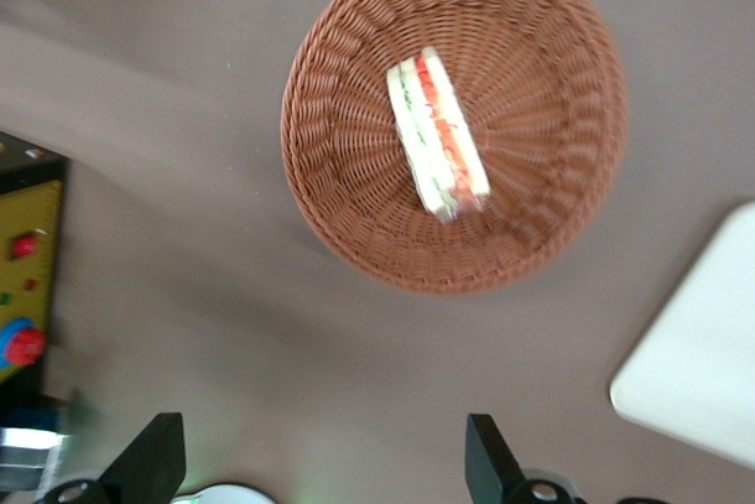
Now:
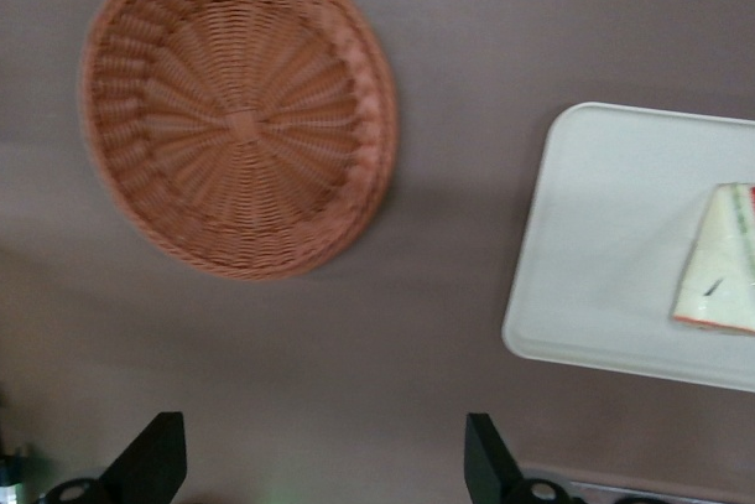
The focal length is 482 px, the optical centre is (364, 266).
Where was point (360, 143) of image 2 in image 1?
[551, 184]
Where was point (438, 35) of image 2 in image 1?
[661, 102]
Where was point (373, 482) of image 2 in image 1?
[428, 494]
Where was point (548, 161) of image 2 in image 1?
[714, 245]
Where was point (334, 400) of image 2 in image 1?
[421, 413]
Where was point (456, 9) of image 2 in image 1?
[687, 82]
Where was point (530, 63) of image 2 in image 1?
[734, 152]
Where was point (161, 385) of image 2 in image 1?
[245, 362]
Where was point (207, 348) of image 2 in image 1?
[309, 337]
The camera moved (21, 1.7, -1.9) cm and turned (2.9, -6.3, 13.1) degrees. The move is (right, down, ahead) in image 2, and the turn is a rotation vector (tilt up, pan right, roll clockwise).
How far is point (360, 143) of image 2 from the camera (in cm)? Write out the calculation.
Match in image 1: (551, 184)
Lens distortion: small
With the camera's turn undone = (551, 184) rotated by (-2.9, 6.3, -13.1) degrees = (590, 158)
Parallax in x = 590 - 360 = 230 px
Pixels from centre = 590 - 364 = 226 px
Depth = (focal length * move right - pixels from centre * move ahead) / parallax = (482 * 21 - 226 * (-1.9)) / 230 = (10122 - (-429.4)) / 230 = 10551.4 / 230 = 45.9 cm
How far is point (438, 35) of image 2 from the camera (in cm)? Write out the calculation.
Match in image 1: (661, 102)
Lens distortion: small
With the camera's turn undone = (661, 102) rotated by (-2.9, 6.3, -13.1) degrees = (686, 46)
Parallax in x = 686 - 438 = 248 px
Pixels from centre = 686 - 364 = 322 px
Depth = (focal length * move right - pixels from centre * move ahead) / parallax = (482 * 21 - 322 * (-1.9)) / 248 = (10122 - (-611.8)) / 248 = 10733.8 / 248 = 43.3 cm
